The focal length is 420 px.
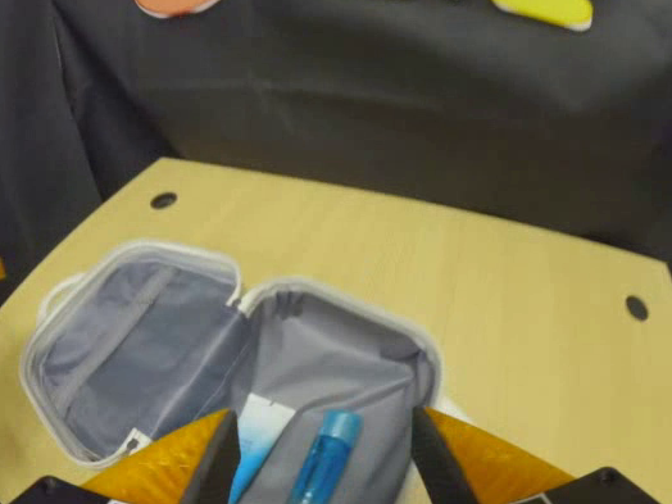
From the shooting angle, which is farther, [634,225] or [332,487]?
[634,225]

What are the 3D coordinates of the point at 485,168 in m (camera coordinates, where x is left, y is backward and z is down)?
(-0.241, -0.639, -0.154)

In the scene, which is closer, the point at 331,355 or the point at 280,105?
the point at 331,355

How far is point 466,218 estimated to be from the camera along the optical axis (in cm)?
63.0

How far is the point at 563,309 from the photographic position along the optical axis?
48.3 cm

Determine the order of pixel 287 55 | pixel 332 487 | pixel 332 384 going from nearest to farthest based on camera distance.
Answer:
pixel 332 487 < pixel 332 384 < pixel 287 55

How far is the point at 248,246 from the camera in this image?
0.579 m

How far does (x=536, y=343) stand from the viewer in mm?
445

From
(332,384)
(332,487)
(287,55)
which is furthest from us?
(287,55)

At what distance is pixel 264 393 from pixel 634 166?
0.654 metres

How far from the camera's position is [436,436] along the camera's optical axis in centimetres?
12.8

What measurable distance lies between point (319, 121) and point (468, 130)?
0.228 meters

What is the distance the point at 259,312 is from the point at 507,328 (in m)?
0.287

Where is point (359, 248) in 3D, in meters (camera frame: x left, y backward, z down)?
(-0.033, -0.580, -0.007)

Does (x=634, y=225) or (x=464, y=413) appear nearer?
(x=464, y=413)

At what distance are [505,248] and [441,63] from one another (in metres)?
0.316

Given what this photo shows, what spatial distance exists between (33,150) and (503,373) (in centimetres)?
88.1

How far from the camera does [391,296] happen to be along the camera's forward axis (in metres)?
0.508

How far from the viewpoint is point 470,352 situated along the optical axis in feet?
1.448

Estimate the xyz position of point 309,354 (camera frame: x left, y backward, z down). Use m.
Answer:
(0.026, -0.415, 0.117)

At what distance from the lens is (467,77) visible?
54.7 centimetres

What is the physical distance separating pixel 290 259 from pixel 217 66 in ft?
1.207

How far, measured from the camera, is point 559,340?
1.465ft
